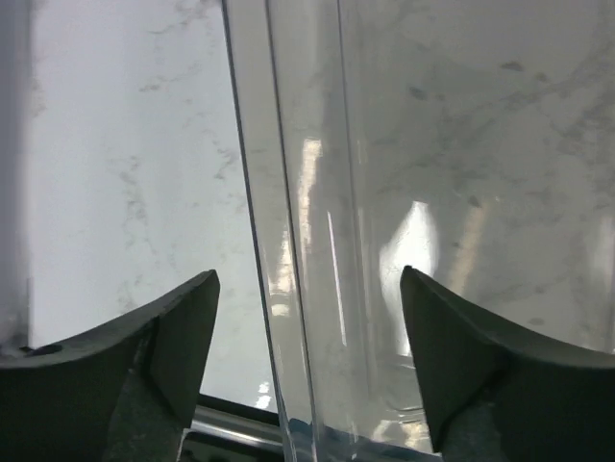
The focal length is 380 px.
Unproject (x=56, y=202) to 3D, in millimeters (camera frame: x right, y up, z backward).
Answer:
(-215, 25, -312)

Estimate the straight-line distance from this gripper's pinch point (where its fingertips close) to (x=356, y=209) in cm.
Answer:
14.1

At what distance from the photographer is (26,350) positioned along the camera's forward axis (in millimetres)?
347

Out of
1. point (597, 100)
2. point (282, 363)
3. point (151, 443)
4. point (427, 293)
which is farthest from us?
point (282, 363)

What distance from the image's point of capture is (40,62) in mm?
288

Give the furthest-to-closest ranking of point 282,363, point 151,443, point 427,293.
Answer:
point 282,363 > point 427,293 > point 151,443

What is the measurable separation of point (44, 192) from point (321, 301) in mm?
248

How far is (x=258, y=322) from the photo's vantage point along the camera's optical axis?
0.31 m

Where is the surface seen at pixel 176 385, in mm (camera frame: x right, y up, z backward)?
(-38, -42, -103)

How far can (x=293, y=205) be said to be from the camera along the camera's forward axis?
0.939 feet

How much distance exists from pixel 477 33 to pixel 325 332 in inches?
9.54

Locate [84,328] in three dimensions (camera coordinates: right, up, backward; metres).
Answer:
(-0.206, -0.086, -0.336)

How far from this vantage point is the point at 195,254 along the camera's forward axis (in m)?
0.31

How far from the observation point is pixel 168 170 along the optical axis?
0.29m

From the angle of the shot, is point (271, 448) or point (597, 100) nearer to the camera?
point (597, 100)

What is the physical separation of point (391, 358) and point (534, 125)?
0.20 m

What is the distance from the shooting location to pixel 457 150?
0.865 ft

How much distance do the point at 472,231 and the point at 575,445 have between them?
0.767ft

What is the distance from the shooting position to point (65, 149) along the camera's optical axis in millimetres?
301

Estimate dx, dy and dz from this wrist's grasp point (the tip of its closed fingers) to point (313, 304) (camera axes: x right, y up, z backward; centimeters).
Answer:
(0.2, -3.9, -15.3)

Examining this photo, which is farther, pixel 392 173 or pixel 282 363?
pixel 282 363

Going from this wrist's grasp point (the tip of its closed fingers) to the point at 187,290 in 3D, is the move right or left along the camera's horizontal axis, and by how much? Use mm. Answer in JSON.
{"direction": "left", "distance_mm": 38}

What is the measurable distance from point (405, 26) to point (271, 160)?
12.9cm

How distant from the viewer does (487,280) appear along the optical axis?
0.28m

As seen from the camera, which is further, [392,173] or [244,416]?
[244,416]

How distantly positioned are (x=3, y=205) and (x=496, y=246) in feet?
1.31

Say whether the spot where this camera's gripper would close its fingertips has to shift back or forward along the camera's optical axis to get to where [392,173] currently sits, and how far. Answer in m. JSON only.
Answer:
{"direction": "forward", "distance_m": 0.123}
